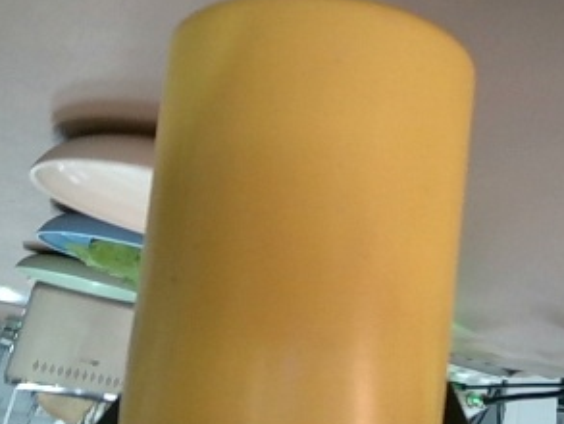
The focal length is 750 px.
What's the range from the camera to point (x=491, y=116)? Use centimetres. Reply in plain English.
Roughly 30.0 cm.
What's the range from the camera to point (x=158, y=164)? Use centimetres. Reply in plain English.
Roughly 13.3 cm.
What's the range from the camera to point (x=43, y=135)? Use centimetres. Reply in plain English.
Roughly 47.7 cm.
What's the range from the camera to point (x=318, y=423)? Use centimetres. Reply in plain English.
Roughly 11.2 cm.
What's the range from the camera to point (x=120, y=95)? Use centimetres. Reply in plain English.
Roughly 37.5 cm.
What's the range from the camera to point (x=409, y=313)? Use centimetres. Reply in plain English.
Roughly 11.9 cm.
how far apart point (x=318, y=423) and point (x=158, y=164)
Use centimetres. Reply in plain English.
They're about 5.2 cm apart.
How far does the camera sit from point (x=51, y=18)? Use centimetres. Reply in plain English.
It's about 30.5 cm away.
